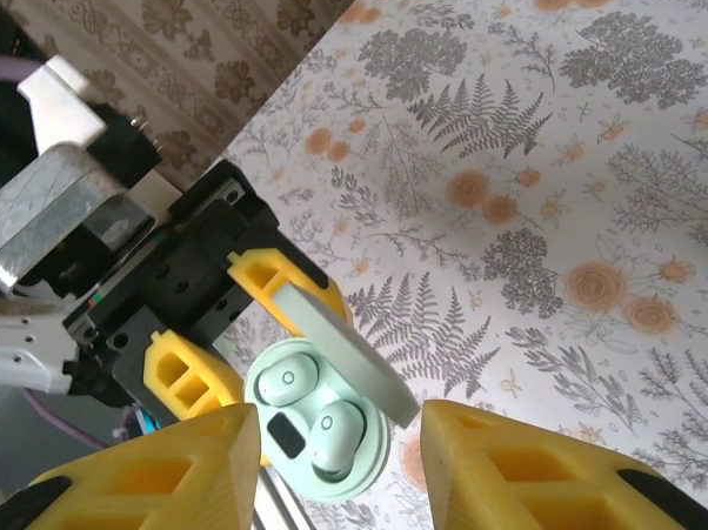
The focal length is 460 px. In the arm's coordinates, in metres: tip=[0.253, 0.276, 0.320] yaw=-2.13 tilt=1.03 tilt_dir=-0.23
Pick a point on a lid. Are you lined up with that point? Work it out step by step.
Lid: at (333, 336)
Going straight down, the gripper lands at: (407, 439)
Gap right in the image ≈ -0.012 m
Gap up in the image ≈ 0.027 m
Image right, in the arm's axes = (cos(yaw), sin(yaw)) = (cos(-2.13), sin(-2.13)) = (-0.531, -0.848)
Image up, in the arm's axes = (-sin(yaw), cos(yaw)) = (0.848, -0.531)
Move = gap right × image right + gap up × image up = -0.012 × (-0.531, -0.848) + 0.027 × (0.848, -0.531) = (0.029, -0.004) m
Target = tip + move = (0.253, 0.276) + (0.029, -0.004) = (0.282, 0.272) m
Length of the move = √(0.029² + (-0.004)²) = 0.029 m
Lined up (within 0.02 m)? 0.029 ≥ 0.02, so no
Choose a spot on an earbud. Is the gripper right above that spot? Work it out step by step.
Earbud: at (288, 380)
Going straight down, the gripper lands at: (407, 439)
Gap right in the image ≈ -0.044 m
Gap up in the image ≈ 0.023 m
Image right, in the arm's axes = (cos(yaw), sin(yaw)) = (cos(-2.13), sin(-2.13)) = (-0.531, -0.848)
Image up, in the arm's axes = (-sin(yaw), cos(yaw)) = (0.848, -0.531)
Move = gap right × image right + gap up × image up = -0.044 × (-0.531, -0.848) + 0.023 × (0.848, -0.531) = (0.043, 0.025) m
Target = tip + move = (0.253, 0.276) + (0.043, 0.025) = (0.296, 0.301) m
Length of the move = √(0.043² + 0.025²) = 0.050 m
Lined up (within 0.02 m)? 0.050 ≥ 0.02, so no
